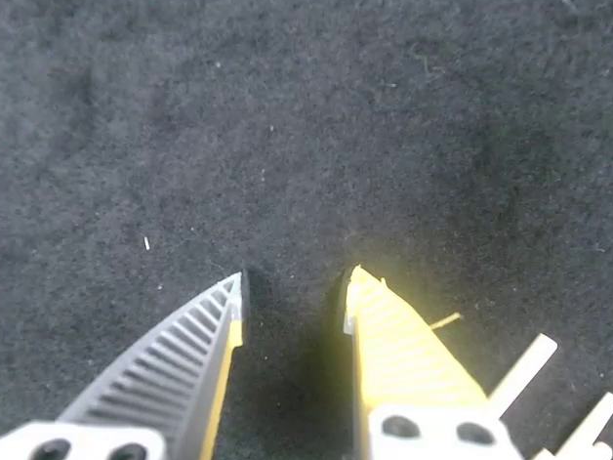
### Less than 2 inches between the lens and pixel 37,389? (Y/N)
N

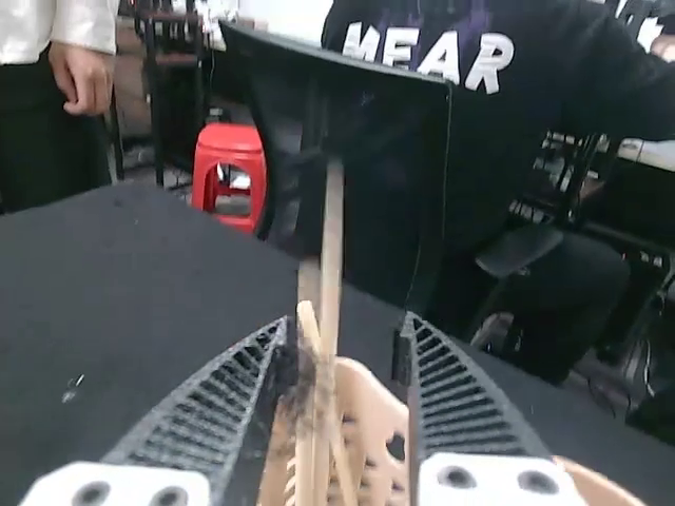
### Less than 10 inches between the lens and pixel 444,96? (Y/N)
N

